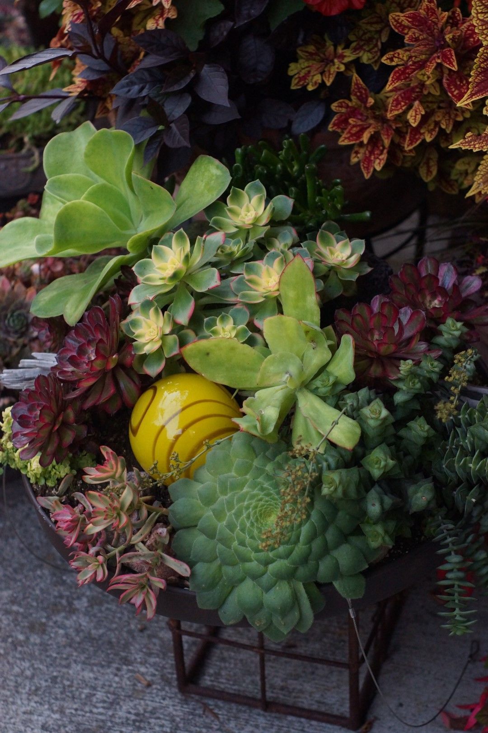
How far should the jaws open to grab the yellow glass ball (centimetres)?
10.7 cm
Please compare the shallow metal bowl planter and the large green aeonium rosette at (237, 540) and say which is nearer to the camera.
the large green aeonium rosette
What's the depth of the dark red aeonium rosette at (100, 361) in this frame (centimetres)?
106.9 cm
